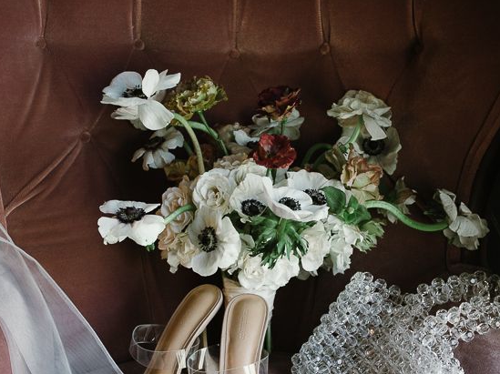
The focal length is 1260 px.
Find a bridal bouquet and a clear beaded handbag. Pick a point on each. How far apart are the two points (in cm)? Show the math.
Bridal bouquet: pixel (267, 185), depth ≈ 129.0 cm
Clear beaded handbag: pixel (396, 358), depth ≈ 137.9 cm
Offset across the image ≈ 23.5 cm
Depth offset = 137.9 - 129.0 = 8.9 cm
Total distance = sqrt(offset across the image^2 + depth offset^2) = sqrt(23.5^2 + 8.9^2) = 25.1 cm
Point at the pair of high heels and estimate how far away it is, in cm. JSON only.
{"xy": [208, 370], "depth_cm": 143.0}
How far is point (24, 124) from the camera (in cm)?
150.8
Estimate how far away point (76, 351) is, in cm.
138.8
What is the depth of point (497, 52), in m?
1.414
